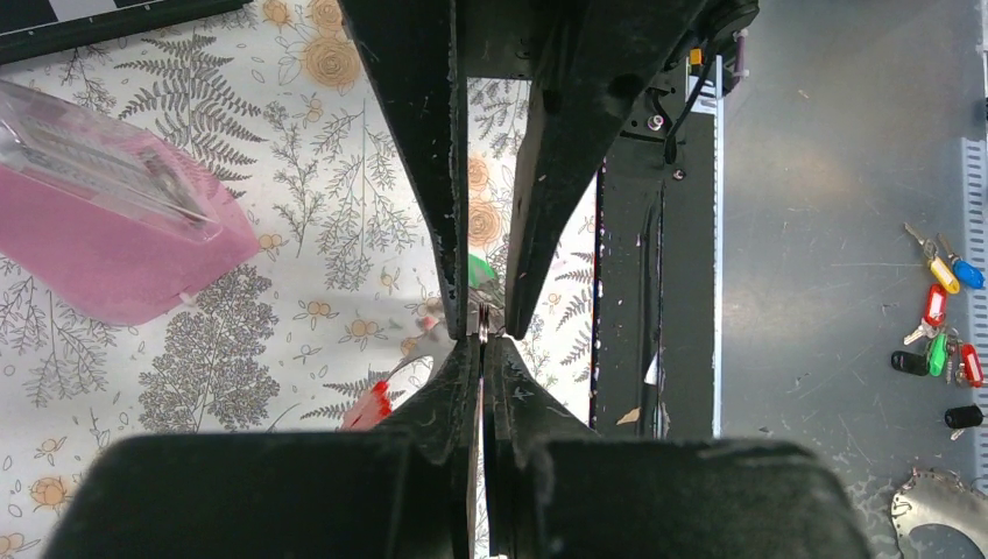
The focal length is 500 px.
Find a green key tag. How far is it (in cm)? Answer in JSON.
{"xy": [938, 346], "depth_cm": 53.8}
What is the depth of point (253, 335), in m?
0.366
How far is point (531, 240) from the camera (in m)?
0.123
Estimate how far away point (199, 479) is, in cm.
3.1
